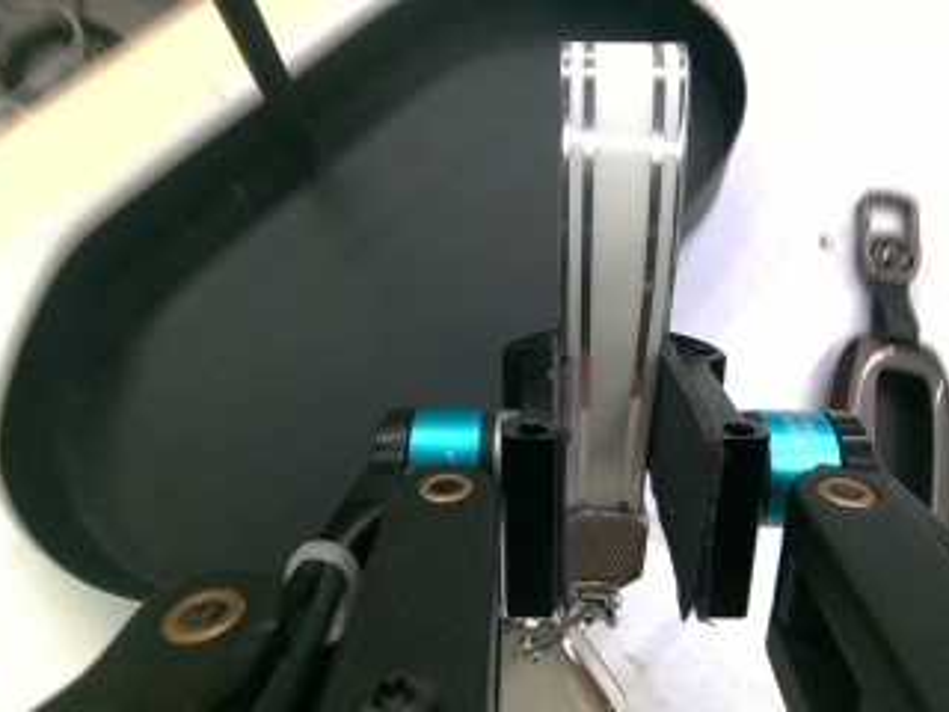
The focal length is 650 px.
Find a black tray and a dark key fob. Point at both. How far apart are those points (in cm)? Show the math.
Black tray: pixel (280, 304), depth ≈ 24.1 cm
Dark key fob: pixel (894, 390), depth ≈ 20.7 cm
Gap in the image plane ≈ 21.4 cm
Depth gap = 24.1 − 20.7 = 3.4 cm
Straight-line distance = √(gap in the image plane² + depth gap²) = √(21.4² + 3.4²) = 21.7 cm
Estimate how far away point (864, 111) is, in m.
0.273
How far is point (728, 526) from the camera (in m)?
0.079
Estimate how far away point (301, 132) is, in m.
0.249
